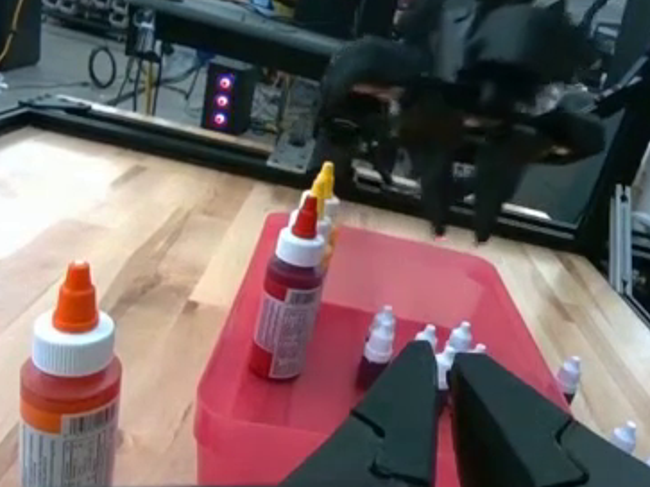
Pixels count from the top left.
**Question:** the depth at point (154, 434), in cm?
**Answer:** Around 33.1 centimeters.

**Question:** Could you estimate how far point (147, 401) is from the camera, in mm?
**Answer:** The camera is 354 millimeters from point (147, 401).

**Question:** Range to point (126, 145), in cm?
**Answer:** Looks like 74.9 centimeters.

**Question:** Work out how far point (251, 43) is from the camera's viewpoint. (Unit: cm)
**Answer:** It's roughly 109.8 centimeters from the lens.

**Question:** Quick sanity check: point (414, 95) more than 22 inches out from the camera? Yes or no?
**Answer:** no

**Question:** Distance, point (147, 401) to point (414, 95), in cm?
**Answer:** Approximately 24.8 centimeters.

